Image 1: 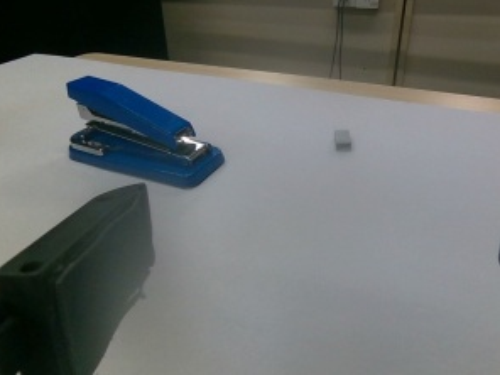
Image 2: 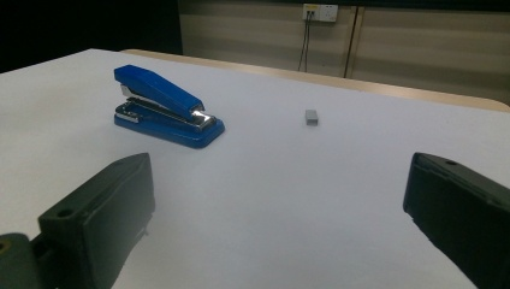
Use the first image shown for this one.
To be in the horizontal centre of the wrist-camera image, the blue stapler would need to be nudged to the right.
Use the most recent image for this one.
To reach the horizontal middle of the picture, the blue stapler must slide right.
